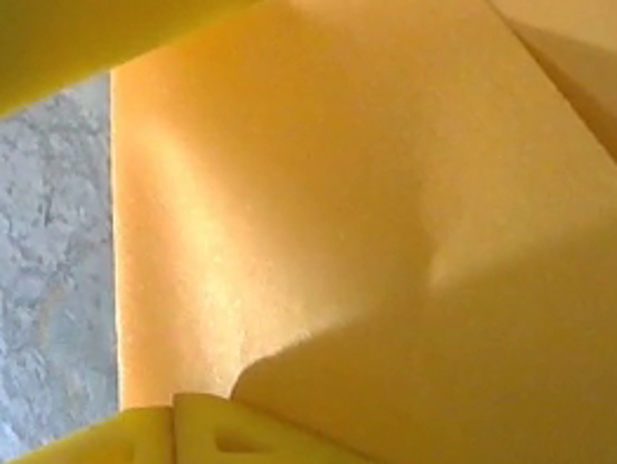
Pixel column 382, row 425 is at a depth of 3.4 inches.
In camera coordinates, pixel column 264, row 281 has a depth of 3.6 inches.
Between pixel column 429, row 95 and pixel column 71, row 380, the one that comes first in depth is pixel column 429, row 95.
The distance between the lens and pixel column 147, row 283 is 3.9 inches.
